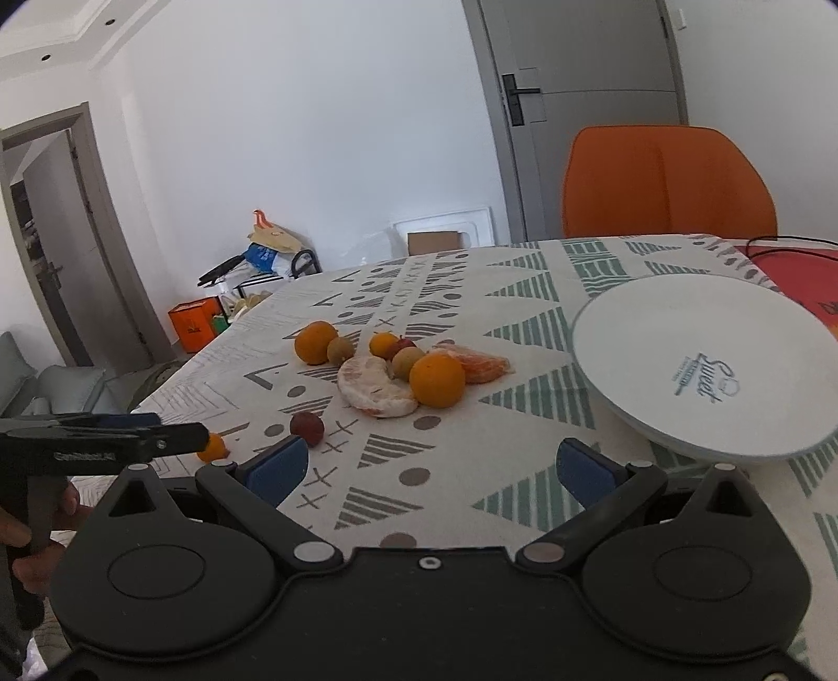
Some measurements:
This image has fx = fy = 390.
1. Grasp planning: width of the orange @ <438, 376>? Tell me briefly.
My estimate is 1.5 inches.
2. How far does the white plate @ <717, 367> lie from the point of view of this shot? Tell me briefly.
Estimated at 8.8 inches.
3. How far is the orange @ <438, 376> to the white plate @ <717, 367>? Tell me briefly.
7.9 inches or so.
